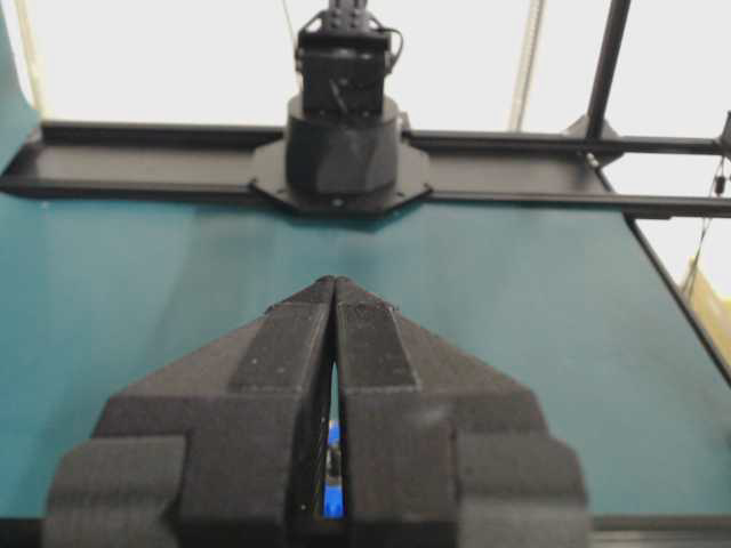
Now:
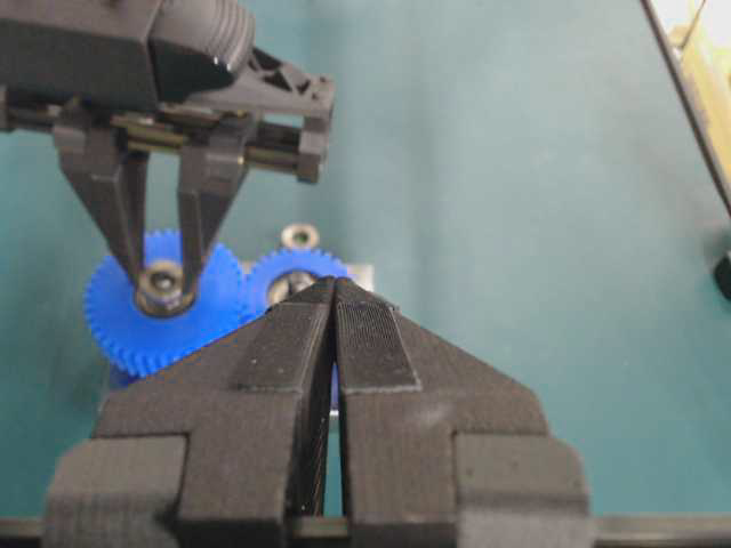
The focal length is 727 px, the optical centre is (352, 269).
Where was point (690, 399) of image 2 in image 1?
out of view
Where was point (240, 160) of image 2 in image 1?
hidden
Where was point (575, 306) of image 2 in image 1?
[611, 492]
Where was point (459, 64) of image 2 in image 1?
[483, 289]
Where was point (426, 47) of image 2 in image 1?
[452, 276]
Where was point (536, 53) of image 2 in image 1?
[551, 279]
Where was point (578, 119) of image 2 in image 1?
[595, 331]
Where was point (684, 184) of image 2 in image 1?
[703, 383]
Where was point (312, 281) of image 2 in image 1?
hidden
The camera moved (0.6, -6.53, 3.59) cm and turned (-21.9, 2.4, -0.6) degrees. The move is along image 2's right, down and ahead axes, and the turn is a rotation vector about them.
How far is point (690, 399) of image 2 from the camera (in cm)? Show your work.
Same point in image 1: out of view, so can't triangulate
Depth ≈ 43.1 cm
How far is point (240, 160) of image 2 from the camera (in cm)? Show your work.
Same point in image 1: hidden, so can't triangulate
Depth ≈ 29.1 cm
